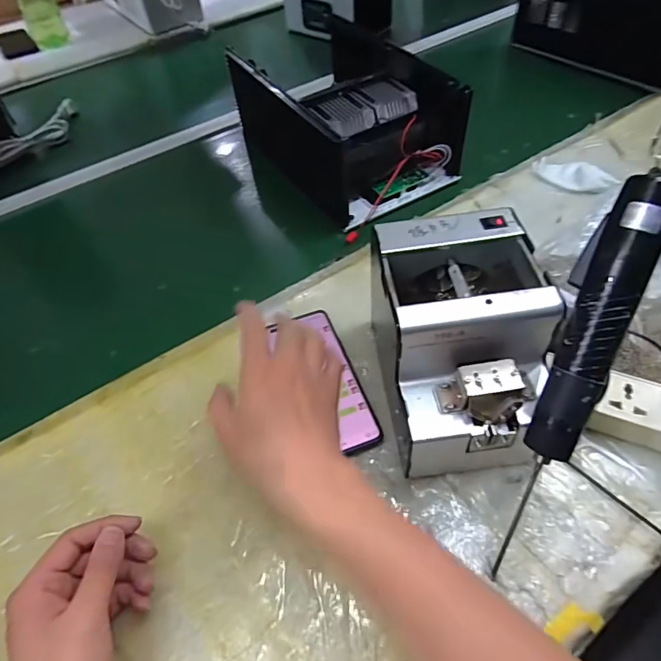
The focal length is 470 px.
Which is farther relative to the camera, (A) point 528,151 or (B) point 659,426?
(A) point 528,151

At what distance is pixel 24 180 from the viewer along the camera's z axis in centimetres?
83.6

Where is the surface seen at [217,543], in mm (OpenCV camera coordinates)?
(-93, 175, 384)

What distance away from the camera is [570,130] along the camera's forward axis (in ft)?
2.34

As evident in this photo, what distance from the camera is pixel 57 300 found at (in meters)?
0.82

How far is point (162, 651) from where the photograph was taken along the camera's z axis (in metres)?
0.34

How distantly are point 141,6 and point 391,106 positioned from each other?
0.73 meters

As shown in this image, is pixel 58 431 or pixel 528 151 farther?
pixel 528 151

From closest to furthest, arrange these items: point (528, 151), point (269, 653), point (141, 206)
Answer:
point (269, 653)
point (528, 151)
point (141, 206)

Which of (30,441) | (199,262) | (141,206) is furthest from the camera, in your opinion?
(199,262)

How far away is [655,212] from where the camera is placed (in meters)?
0.29

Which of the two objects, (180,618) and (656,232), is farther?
(180,618)

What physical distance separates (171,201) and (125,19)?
21.09 inches

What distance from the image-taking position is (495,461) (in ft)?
1.35

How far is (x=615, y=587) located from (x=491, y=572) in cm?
8.9

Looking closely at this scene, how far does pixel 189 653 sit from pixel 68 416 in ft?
0.83

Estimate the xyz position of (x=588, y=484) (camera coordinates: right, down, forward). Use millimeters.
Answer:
(220, 131, 396)

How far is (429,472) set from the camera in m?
0.41

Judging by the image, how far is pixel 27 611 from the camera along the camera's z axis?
0.30 m

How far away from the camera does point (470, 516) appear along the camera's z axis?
1.266ft

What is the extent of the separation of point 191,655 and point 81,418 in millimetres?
243

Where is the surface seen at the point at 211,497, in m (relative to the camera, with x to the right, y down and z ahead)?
(-0.104, 0.146, 0.407)

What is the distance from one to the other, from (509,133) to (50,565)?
0.80 metres
